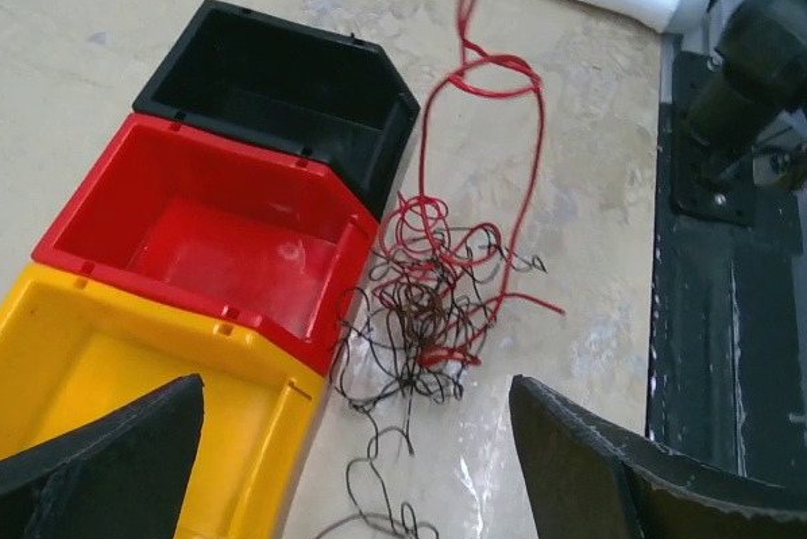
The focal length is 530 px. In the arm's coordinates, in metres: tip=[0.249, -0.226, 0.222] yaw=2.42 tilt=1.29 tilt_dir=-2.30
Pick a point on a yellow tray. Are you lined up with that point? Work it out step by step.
Yellow tray: at (70, 349)
Going straight down, the gripper lands at: (350, 484)
Gap right in the image ~ -0.185 m
Gap up in the image ~ 0.080 m
Image right, in the arm's axes = (cos(yaw), sin(yaw)) = (cos(2.42), sin(2.42)) = (-0.751, 0.661)
Image up, in the arm's axes = (-sin(yaw), cos(yaw)) = (-0.661, -0.751)
Move = gap right * image right + gap up * image up = -0.185 * (-0.751, 0.661) + 0.080 * (-0.661, -0.751) = (0.086, -0.182) m
New position = tip + move = (0.249, -0.226) + (0.086, -0.182) = (0.335, -0.408) m
Distance to move = sqrt(0.086**2 + (-0.182)**2) = 0.201 m
Lined up (within 0.02 m)? 0.201 >= 0.02, so no
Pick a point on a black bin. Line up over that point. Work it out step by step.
Black bin: at (250, 76)
Going straight down, the gripper lands at: (350, 484)
Gap right in the image ~ -0.093 m
Gap up in the image ~ 0.323 m
Image right, in the arm's axes = (cos(yaw), sin(yaw)) = (cos(2.42), sin(2.42)) = (-0.751, 0.661)
Image up, in the arm's axes = (-sin(yaw), cos(yaw)) = (-0.661, -0.751)
Move = gap right * image right + gap up * image up = -0.093 * (-0.751, 0.661) + 0.323 * (-0.661, -0.751) = (-0.144, -0.304) m
New position = tip + move = (0.249, -0.226) + (-0.144, -0.304) = (0.105, -0.530) m
Distance to move = sqrt((-0.144)**2 + (-0.304)**2) = 0.336 m
Lined up before moving (within 0.02 m)? 0.336 >= 0.02, so no
